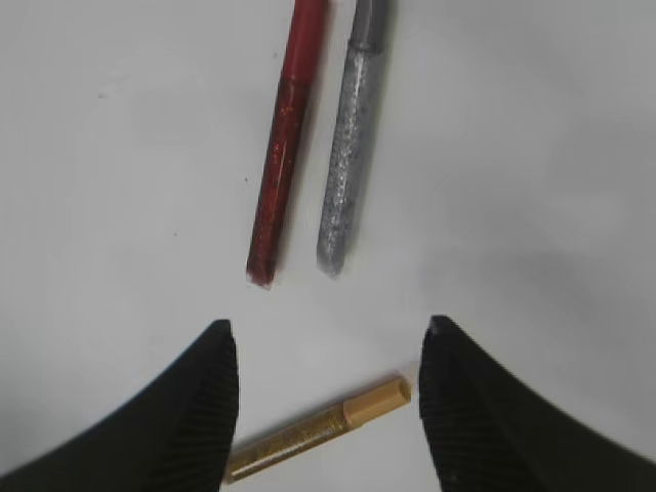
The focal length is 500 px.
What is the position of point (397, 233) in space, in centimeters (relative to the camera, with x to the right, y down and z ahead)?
(3.0, 0.3, 22.6)

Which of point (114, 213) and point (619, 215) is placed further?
point (114, 213)

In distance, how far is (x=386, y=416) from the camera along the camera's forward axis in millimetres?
260

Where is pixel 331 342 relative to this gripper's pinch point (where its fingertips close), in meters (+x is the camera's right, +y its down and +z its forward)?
(0.002, 0.033, 0.134)

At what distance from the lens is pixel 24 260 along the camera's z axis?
11.93 inches

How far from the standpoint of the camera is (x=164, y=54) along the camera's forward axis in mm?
233

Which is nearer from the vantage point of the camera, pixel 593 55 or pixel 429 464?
pixel 593 55

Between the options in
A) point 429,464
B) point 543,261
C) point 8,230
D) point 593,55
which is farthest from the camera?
point 8,230

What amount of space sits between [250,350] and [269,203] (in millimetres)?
93

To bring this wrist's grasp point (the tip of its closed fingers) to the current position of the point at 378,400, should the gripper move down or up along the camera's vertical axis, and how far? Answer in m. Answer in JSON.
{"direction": "down", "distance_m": 0.058}

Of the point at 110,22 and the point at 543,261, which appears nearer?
the point at 543,261

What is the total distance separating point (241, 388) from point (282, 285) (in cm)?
7.3

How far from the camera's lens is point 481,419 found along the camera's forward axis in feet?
0.263

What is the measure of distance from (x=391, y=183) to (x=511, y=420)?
15.2cm

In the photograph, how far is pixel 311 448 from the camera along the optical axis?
0.870 feet

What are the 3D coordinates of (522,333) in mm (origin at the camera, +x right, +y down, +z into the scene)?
(85, 47, 224)

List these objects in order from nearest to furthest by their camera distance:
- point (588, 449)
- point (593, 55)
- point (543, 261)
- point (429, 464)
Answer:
1. point (588, 449)
2. point (593, 55)
3. point (543, 261)
4. point (429, 464)

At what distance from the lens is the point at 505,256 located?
0.706 ft

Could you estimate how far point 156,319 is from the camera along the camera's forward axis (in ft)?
0.938

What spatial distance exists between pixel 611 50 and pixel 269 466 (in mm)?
258

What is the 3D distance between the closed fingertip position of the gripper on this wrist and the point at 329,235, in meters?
0.104

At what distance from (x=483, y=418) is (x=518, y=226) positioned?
0.475 feet

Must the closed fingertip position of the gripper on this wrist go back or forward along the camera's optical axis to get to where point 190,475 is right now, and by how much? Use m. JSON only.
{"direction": "back", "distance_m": 0.036}

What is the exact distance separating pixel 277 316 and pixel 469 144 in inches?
5.07

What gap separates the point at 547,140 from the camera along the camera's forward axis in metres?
0.196

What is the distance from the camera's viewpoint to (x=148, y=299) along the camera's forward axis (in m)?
0.283

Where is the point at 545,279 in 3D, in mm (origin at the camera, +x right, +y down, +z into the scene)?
(91, 22, 213)
